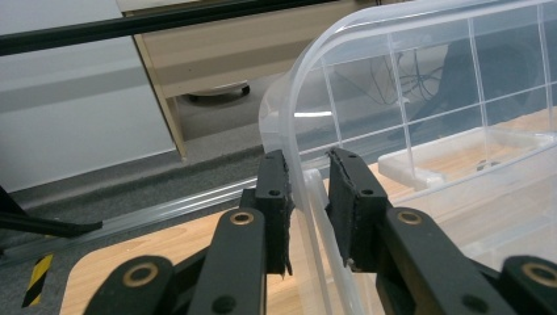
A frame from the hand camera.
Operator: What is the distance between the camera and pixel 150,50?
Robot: 42.8 inches
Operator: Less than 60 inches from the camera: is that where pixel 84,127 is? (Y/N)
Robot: Y
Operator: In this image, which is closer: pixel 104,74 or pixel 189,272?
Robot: Pixel 189,272
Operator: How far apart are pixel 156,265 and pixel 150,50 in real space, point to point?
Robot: 47.6 inches
